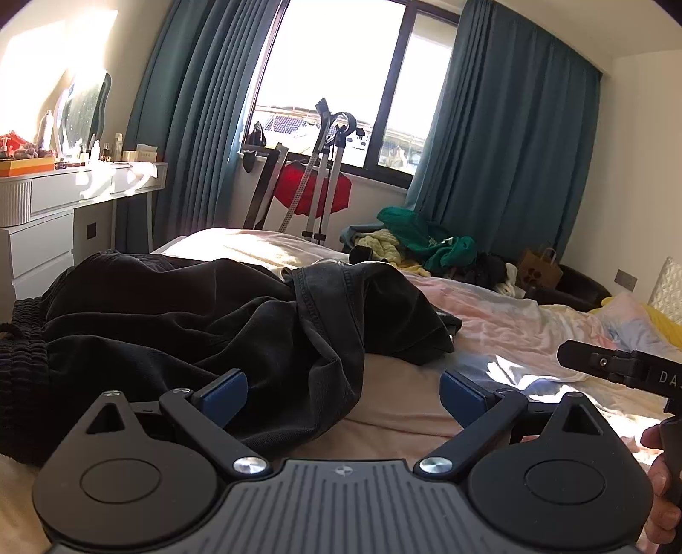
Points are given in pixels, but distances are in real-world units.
What's the length of the vector from point column 358, row 88 to point column 567, row 332?
~1.88 m
Compare the depth of point column 494, row 267 and point column 567, row 332; which is closer to the camera?
point column 567, row 332
Need depth of point column 157, row 120 from the camera.
~1.54 m
How far is point column 358, row 88 beyond point column 316, row 200 as seen from the camera?
~0.41 m
Range to point column 126, row 331?
~0.27 m
